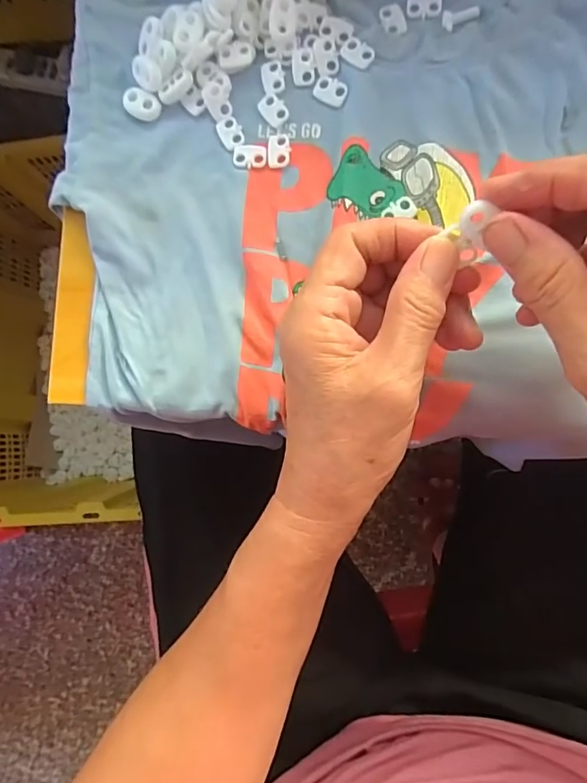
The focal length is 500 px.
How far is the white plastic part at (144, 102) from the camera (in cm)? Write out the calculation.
Endpoints: (123, 96), (160, 113)
Actual size: about 2.4 cm
Size in the image = sqrt((160 - 123)^2 + (113 - 96)^2) = 41 px
Distance from the camera = focal length * actual size / size in the image = 500 * 2.4 / 41 = 29.3 cm
